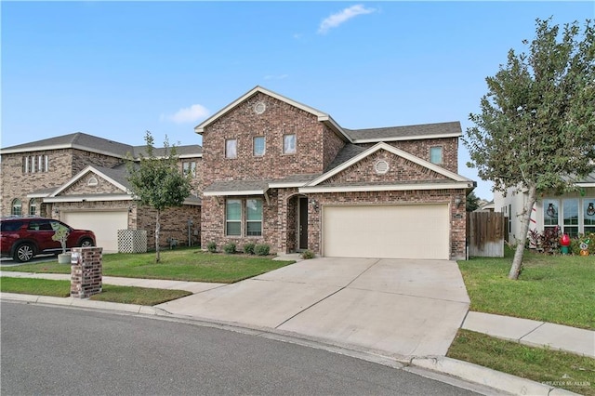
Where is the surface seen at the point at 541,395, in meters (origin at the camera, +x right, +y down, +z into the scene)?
(2.70, 2.18, 4.49)

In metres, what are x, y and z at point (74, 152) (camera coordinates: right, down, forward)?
(-15.12, -3.06, 27.58)

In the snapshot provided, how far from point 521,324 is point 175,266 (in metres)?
10.9

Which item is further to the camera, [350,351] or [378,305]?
[378,305]

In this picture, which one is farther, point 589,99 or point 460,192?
point 460,192

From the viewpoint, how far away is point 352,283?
10.8 meters

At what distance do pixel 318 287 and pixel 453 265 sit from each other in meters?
5.72

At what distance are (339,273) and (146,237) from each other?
40.1ft

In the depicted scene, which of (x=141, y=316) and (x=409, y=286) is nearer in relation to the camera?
(x=141, y=316)

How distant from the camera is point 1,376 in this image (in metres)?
4.91

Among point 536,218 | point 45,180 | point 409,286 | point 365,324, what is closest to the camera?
point 365,324

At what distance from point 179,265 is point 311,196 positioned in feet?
19.4

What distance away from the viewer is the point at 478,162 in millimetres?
11875

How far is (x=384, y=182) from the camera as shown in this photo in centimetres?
1570

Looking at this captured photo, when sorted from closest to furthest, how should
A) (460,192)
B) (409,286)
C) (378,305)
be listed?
(378,305) < (409,286) < (460,192)

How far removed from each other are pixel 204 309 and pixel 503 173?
9.16 metres

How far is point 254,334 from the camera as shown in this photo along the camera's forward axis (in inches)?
270

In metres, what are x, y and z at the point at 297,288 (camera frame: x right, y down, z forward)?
(0.01, 2.31, 10.36)

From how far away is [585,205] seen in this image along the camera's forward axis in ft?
60.7

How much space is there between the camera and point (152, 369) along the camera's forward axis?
16.7 ft

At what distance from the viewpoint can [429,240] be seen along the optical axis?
1543 cm

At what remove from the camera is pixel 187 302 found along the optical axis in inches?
356

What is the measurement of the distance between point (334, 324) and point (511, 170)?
292 inches
